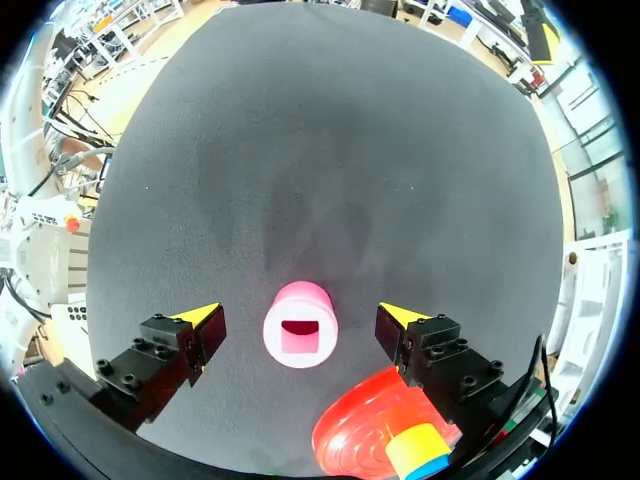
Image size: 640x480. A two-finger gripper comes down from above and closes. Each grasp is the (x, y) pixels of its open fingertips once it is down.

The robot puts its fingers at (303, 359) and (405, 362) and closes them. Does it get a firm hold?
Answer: No

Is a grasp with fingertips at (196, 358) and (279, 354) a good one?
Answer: No

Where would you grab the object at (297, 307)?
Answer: [[256, 308], [350, 322]]

